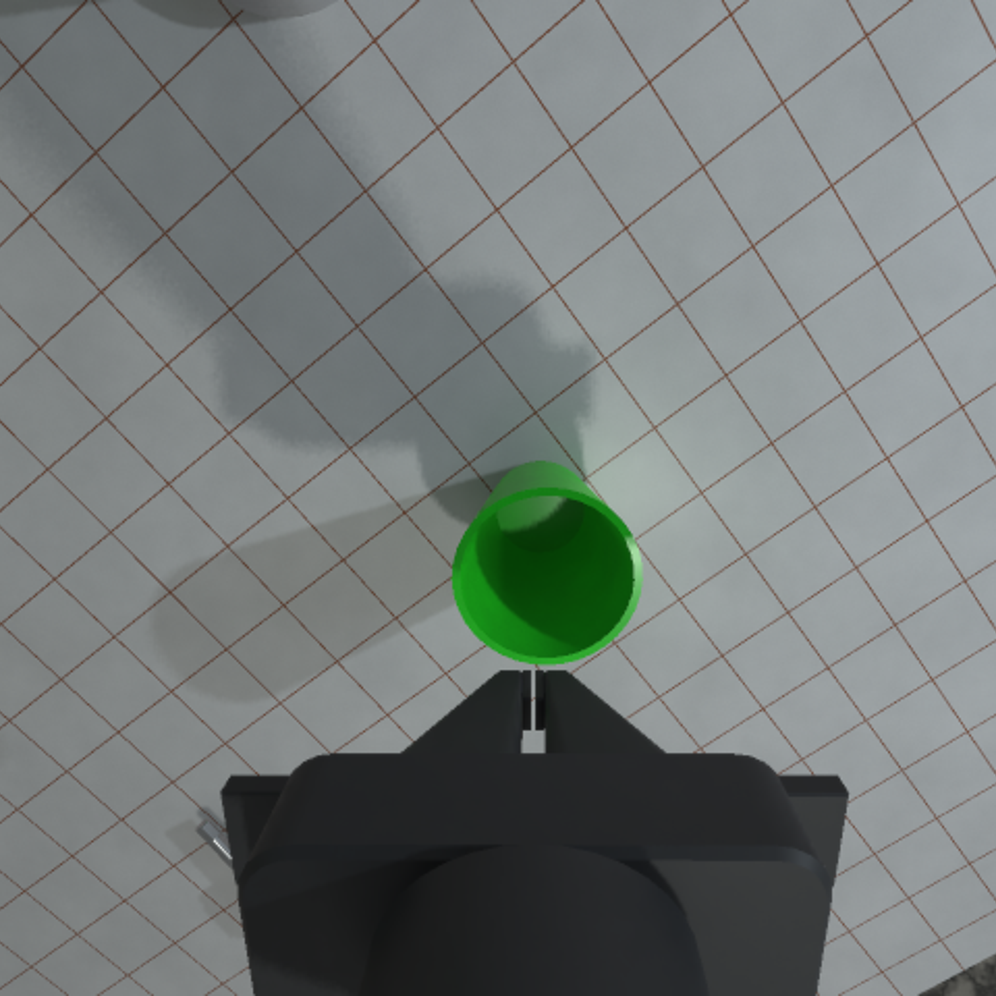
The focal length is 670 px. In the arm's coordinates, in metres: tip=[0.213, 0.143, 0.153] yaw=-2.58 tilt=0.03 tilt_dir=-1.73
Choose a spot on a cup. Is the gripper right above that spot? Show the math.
Cup: pixel (546, 569)
Where the gripper would land: (527, 528)
Gap right in the image ≈ 0.008 m
Gap up in the image ≈ -0.015 m
Image right, in the arm's axes = (cos(yaw), sin(yaw)) = (cos(-2.58), sin(-2.58)) = (-0.846, -0.533)
Image up, in the arm's axes = (-sin(yaw), cos(yaw)) = (0.533, -0.846)
Move = gap right × image right + gap up × image up = 0.008 × (-0.846, -0.533) + (-0.015) × (0.533, -0.846) = (-0.015, 0.008) m
Target = tip + move = (0.213, 0.143) + (-0.015, 0.008) = (0.198, 0.151) m
Length of the move = √((-0.015)² + 0.008²) = 0.017 m
Lined up (within 0.02 m)? 0.017 < 0.02, so yes
